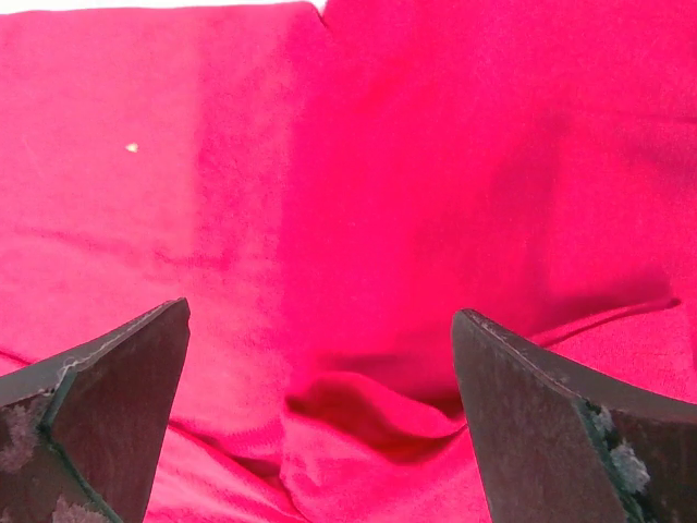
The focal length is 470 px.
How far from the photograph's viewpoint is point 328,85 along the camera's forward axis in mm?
191

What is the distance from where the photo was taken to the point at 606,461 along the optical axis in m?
0.070

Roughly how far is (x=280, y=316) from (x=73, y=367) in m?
0.130

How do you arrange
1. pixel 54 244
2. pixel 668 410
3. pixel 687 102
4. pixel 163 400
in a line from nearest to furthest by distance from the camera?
1. pixel 668 410
2. pixel 163 400
3. pixel 687 102
4. pixel 54 244

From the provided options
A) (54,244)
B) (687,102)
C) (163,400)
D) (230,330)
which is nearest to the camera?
(163,400)

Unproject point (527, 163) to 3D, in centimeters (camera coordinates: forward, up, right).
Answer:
(17.4, 3.5, 6.5)

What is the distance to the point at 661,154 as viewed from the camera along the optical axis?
0.161m

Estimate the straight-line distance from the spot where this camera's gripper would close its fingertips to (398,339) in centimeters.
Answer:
6.2

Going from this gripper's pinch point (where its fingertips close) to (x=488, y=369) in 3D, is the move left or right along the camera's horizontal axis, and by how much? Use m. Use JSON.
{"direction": "right", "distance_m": 0.044}

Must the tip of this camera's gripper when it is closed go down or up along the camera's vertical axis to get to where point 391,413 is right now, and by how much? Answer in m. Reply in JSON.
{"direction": "down", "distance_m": 0.049}

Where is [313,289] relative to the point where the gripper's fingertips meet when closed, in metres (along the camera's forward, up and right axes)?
(0.060, 0.005, -0.006)

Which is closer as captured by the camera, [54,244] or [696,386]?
[696,386]

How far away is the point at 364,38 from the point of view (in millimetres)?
184

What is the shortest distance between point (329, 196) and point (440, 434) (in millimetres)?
112

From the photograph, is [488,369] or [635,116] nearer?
[488,369]

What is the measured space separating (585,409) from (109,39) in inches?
9.72

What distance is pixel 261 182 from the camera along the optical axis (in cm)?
20.8

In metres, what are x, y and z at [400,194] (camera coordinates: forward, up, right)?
(0.190, 0.027, 0.020)

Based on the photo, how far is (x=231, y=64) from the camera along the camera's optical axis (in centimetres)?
20.3

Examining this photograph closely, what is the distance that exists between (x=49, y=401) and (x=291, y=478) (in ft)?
0.587

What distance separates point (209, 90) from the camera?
20.8cm

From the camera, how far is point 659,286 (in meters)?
0.168

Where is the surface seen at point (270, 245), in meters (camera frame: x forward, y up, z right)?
(0.212, 0.007, -0.035)

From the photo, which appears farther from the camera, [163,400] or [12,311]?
[12,311]

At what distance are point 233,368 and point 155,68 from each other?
14.8 cm

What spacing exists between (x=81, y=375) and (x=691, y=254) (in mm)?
184

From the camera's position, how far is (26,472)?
0.223ft
